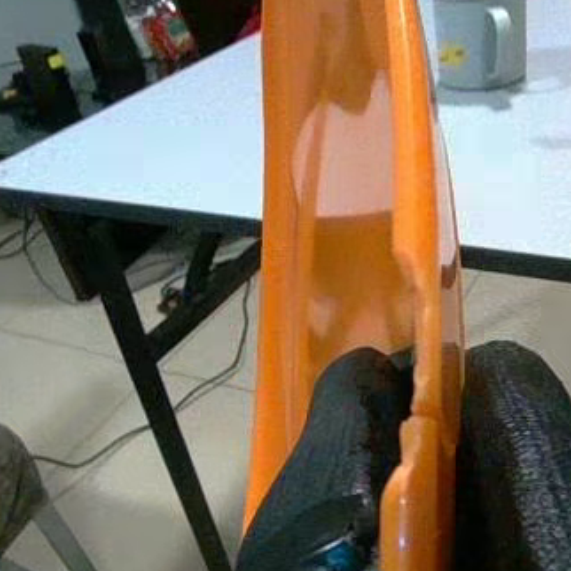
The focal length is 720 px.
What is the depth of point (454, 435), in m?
0.072
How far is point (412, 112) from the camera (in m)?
0.071
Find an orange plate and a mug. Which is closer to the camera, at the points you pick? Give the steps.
Orange plate: pixel (353, 86), depth ≈ 14.7 cm
Mug: pixel (479, 6), depth ≈ 55.4 cm
Compare the depths: 14.7 < 55.4
Closer: orange plate
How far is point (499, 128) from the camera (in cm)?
52.2
